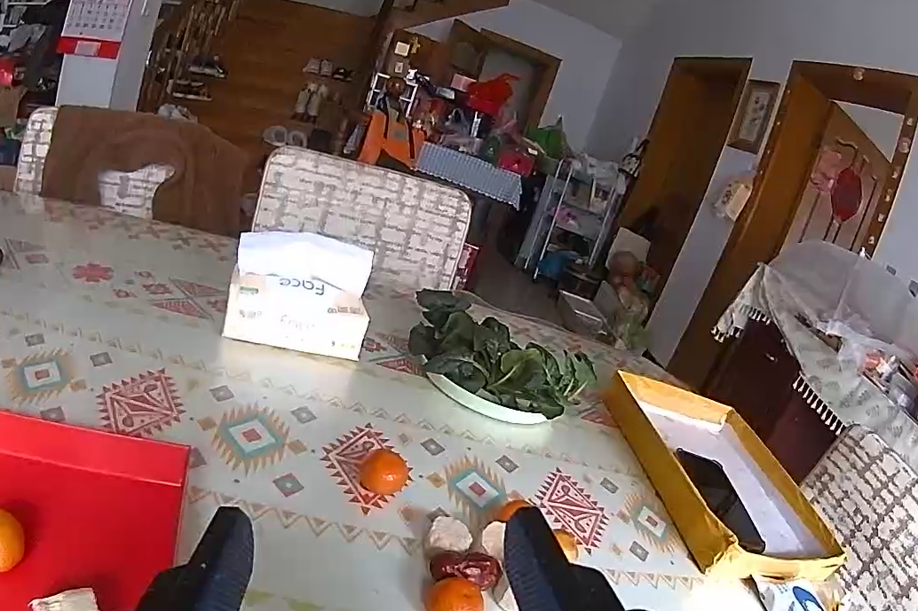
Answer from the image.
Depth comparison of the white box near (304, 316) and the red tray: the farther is the white box.
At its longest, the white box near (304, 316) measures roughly 5in.
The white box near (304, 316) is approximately 3in in width.
